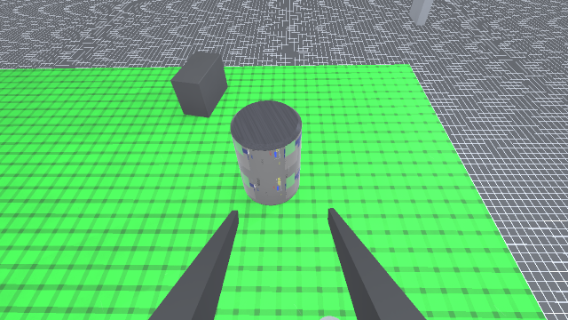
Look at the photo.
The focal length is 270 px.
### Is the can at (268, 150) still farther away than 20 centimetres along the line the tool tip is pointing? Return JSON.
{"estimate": false}

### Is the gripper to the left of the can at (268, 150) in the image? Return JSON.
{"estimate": false}

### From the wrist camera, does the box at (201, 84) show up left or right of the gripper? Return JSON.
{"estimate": "left"}

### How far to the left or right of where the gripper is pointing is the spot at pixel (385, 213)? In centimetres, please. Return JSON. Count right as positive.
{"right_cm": 12.6}

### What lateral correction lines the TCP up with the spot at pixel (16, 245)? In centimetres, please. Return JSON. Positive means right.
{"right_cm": -30.6}

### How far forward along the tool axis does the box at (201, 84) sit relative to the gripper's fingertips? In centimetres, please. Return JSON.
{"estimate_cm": 27.5}

